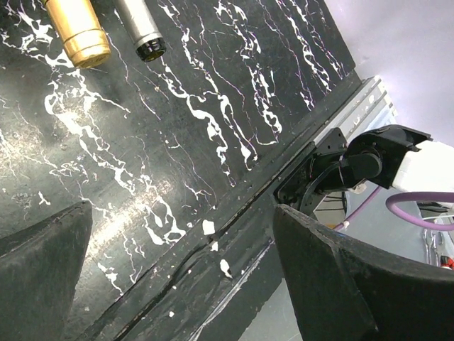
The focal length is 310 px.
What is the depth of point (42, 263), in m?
0.099
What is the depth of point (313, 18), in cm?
55.0
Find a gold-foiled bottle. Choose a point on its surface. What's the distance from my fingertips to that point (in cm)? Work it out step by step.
Where the fingertips would meet: at (181, 210), depth ≈ 14.9 cm
Gold-foiled bottle: at (73, 17), depth ≈ 19.3 cm
Forward = object depth − fingertip depth = 19.3 − 14.9 = 4.4 cm
Right of the fingertips ≈ -6.9 cm
Down from the fingertips ≈ -11.7 cm
Total distance = √(forward² + right² + down²) = √(4.4² + (-6.9)² + (-11.7)²) = 14.3 cm
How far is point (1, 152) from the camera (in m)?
0.290
